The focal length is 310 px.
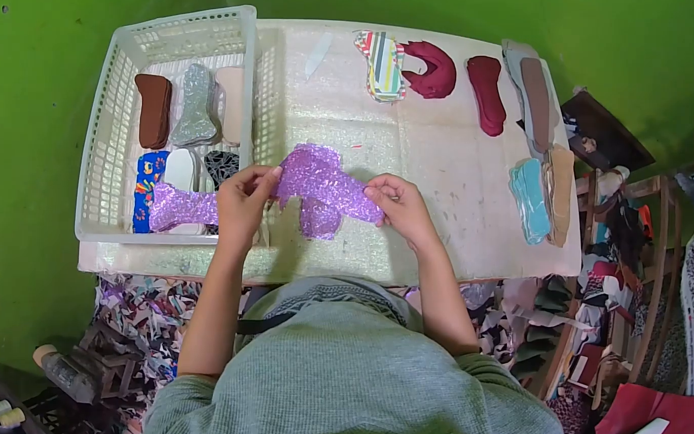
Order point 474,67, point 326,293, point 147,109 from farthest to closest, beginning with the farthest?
1. point 474,67
2. point 147,109
3. point 326,293

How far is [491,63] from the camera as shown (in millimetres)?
631

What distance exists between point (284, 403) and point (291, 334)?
7.6cm

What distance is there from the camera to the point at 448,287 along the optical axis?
0.403m

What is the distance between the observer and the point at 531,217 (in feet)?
1.976

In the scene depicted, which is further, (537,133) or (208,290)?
(537,133)

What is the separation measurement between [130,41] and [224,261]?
0.527 metres

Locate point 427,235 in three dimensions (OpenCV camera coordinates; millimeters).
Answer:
(106, 26, 403)

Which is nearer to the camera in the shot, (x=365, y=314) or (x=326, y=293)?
(x=365, y=314)

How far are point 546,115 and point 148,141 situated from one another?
0.911 metres

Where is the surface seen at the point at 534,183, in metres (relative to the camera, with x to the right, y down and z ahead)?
(0.425, -0.064, 0.608)

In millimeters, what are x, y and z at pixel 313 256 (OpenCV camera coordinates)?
(-59, 72, 559)

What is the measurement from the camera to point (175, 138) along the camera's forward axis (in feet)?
1.674

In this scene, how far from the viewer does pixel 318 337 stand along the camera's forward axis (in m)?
0.269

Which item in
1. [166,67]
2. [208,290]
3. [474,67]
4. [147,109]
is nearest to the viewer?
[208,290]

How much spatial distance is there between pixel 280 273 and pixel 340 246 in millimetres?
119

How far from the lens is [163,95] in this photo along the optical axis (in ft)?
1.668

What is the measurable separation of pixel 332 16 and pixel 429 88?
0.733 metres

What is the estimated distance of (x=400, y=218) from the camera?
0.412 m

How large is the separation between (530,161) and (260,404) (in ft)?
2.244

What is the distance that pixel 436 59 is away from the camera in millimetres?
641

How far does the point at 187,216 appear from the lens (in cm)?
49.6

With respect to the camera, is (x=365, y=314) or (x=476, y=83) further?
(x=476, y=83)
